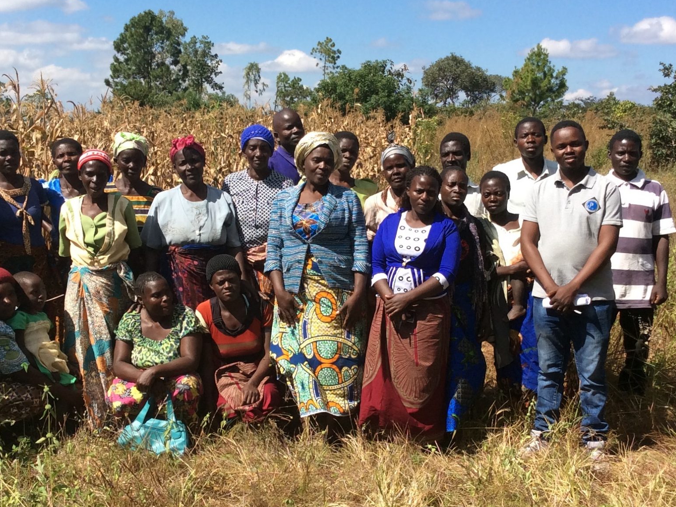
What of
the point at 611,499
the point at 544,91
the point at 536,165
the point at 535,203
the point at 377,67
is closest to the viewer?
the point at 611,499

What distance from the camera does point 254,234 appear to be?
4.71 m

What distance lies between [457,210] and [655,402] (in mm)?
1916

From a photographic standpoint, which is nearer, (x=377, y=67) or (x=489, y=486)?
(x=489, y=486)

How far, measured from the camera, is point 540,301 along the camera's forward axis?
4.08m

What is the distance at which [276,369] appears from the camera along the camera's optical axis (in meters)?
4.37

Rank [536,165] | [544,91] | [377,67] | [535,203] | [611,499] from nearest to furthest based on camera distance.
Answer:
1. [611,499]
2. [535,203]
3. [536,165]
4. [377,67]
5. [544,91]

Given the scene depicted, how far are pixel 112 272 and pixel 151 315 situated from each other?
1.34ft

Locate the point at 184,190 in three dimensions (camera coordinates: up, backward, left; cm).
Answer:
(39, -452, 96)

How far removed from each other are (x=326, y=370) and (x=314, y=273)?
55cm

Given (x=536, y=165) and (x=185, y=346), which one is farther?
(x=536, y=165)

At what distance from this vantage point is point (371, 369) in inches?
162

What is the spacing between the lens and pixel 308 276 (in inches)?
163

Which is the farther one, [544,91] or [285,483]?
[544,91]

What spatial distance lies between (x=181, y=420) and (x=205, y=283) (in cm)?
86

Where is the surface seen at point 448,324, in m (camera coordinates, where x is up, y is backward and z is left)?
(-0.39, -4.09, -0.61)

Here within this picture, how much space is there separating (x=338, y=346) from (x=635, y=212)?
196cm

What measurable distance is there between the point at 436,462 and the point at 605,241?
1.46m

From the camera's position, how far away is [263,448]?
3991 millimetres

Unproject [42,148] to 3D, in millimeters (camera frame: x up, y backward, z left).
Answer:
(936, -6403, 2619)

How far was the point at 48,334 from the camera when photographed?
15.0 feet

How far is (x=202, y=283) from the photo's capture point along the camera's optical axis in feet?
14.9

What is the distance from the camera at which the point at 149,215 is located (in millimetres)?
4517
